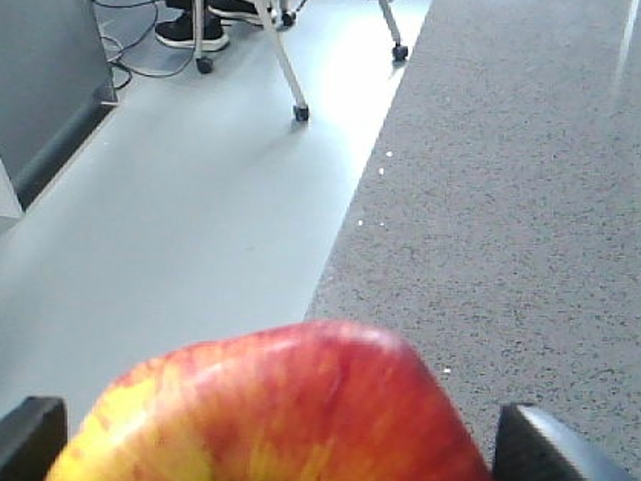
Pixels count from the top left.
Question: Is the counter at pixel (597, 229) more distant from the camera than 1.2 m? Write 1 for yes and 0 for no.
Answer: 0

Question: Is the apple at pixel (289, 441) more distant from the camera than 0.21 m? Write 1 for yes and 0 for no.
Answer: 0

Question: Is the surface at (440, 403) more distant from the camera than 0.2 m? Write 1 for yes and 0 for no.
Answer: 0

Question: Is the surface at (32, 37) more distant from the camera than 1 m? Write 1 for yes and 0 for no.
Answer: 1

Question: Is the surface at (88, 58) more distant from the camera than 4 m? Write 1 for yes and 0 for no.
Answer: 0

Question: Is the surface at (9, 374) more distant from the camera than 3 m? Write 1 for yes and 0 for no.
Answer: 0

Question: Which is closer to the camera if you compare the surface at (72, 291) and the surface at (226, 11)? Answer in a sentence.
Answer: Between the surface at (72, 291) and the surface at (226, 11), the one more in the foreground is the surface at (72, 291).

